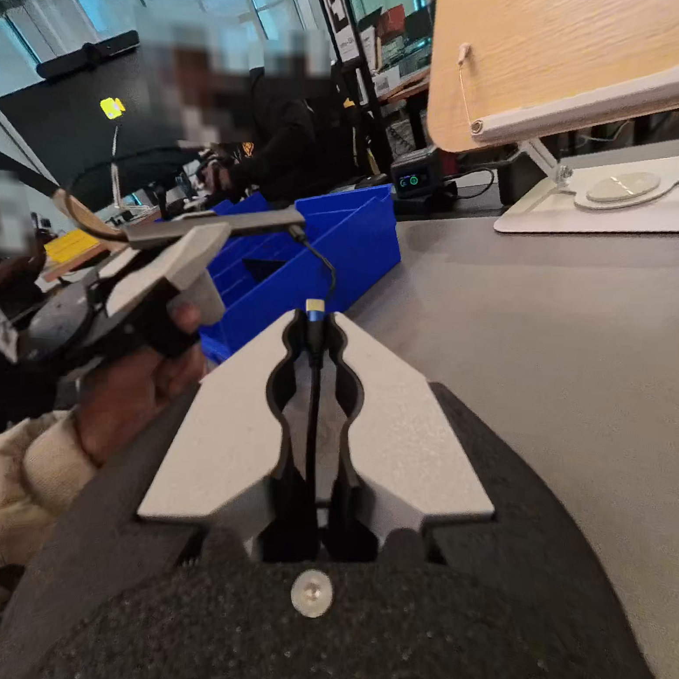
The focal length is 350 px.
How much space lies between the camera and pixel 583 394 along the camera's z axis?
248 mm

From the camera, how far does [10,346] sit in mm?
202

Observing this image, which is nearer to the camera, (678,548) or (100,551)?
(100,551)

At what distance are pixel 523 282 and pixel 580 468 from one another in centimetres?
21.0

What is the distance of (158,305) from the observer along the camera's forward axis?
0.208 meters

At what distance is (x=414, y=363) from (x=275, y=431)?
26.9cm

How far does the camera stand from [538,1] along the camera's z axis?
0.336 m

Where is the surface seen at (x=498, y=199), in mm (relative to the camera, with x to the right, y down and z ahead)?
(235, -209, 549)

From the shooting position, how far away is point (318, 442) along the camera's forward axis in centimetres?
30.0

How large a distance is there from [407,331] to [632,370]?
181mm

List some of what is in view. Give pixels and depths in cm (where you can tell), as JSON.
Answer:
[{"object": "thin black cable", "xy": [314, 403]}, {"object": "grey table", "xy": [580, 362], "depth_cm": 26.9}, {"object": "blue bin", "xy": [353, 240], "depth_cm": 43.2}]

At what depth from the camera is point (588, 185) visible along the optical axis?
457mm

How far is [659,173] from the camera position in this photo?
420 mm

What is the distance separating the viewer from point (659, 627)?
15.2 centimetres

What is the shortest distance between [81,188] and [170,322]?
3771 mm

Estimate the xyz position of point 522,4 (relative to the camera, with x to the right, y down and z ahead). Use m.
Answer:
(0.166, -0.307, 0.345)

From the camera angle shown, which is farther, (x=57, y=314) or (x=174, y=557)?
(x=57, y=314)

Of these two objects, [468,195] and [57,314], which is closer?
[57,314]
